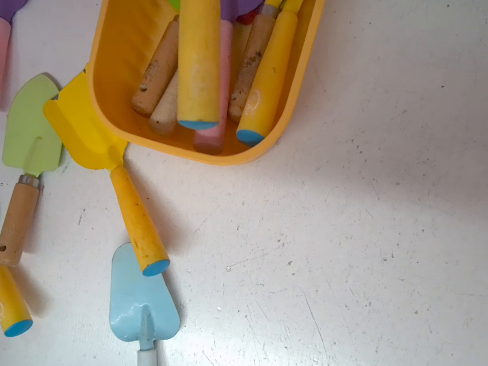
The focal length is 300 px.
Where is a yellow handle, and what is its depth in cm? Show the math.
Location: (148, 246)
Opposite edges: (119, 166), (158, 273)
Apparent size = √((158 − 119)² + (273 − 166)²) = 114 px
Real size ≈ 10.5 cm
Depth = focal length × real size ÷ apparent size = 300 × 10.5 ÷ 114 = 27.6 cm
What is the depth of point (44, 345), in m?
0.333
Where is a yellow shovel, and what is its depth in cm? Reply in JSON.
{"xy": [94, 146], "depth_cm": 31.4}
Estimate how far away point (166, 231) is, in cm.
29.8
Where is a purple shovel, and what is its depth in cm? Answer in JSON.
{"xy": [10, 1], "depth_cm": 33.9}
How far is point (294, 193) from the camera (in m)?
0.269
